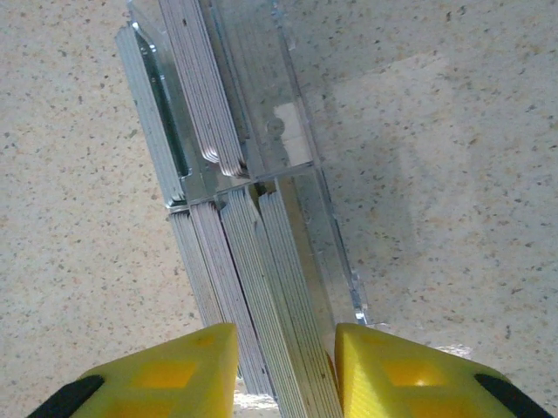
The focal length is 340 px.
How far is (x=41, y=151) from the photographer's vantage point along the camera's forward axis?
245mm

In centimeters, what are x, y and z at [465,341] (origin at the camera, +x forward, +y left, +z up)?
(19.2, -10.5, -7.3)

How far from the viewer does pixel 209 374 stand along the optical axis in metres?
0.07

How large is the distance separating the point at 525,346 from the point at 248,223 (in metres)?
0.18

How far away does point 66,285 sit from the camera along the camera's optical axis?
0.26 meters

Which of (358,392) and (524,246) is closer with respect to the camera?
(358,392)

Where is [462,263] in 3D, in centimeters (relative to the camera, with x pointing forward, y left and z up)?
(18.6, -10.0, -2.8)

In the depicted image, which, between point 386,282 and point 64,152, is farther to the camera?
point 64,152

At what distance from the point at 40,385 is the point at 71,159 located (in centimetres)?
19.3

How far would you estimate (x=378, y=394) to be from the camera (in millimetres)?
57

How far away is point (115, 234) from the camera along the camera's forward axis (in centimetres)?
24.0

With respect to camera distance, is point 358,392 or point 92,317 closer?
point 358,392

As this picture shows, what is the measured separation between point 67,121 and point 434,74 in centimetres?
23.7

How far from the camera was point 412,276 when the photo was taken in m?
0.19

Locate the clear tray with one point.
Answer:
(288, 104)

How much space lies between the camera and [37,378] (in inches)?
11.05

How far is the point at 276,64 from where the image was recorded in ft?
0.64

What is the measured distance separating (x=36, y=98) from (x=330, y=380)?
0.27 meters
